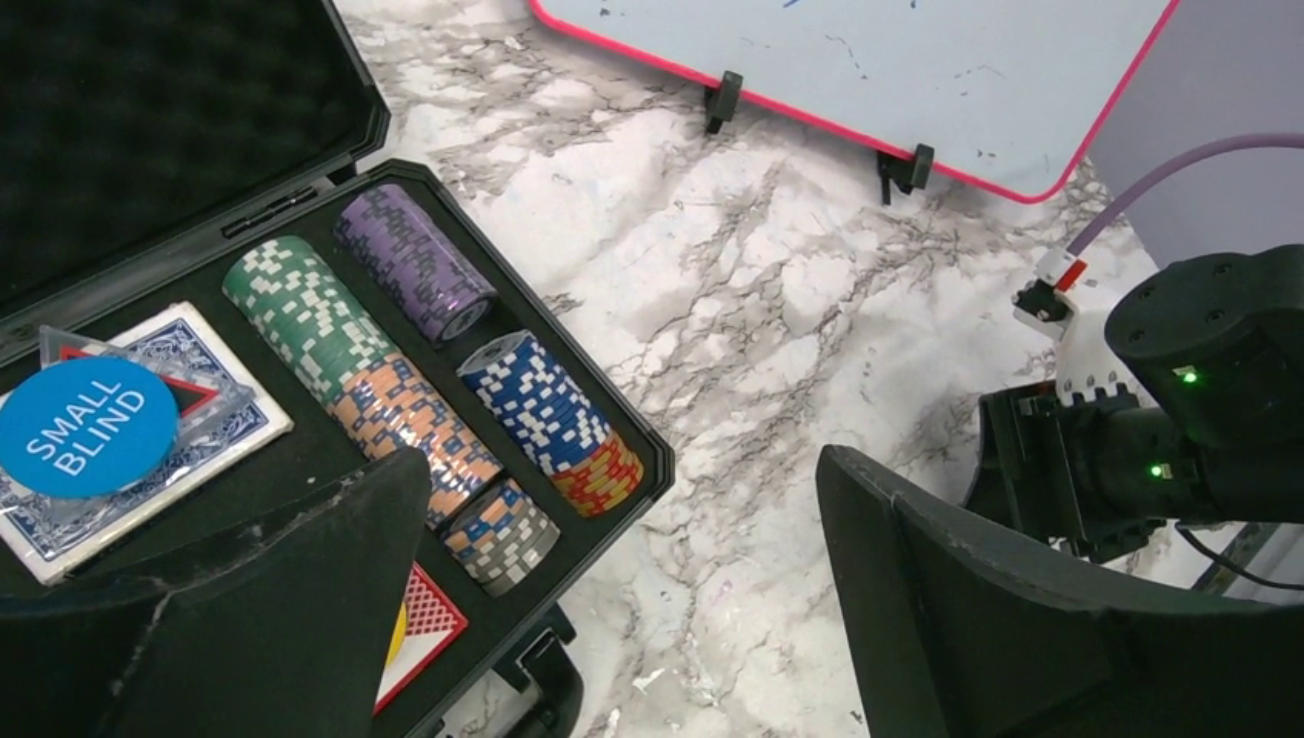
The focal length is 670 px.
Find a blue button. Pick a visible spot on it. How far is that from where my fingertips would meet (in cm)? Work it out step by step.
Where the fingertips would meet: pixel (625, 461), depth ≈ 14.9 cm
Blue button: pixel (88, 415), depth ≈ 22.5 cm
Ahead = object depth − fingertip depth = 22.5 − 14.9 = 7.6 cm
Right of the fingertips ≈ -18.8 cm
Down from the fingertips ≈ -0.5 cm
Straight-line distance = √(ahead² + right² + down²) = √(7.6² + (-18.8)² + (-0.5)²) = 20.3 cm
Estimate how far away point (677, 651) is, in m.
0.350
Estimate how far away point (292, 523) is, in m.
0.096
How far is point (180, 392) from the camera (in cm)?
24.4
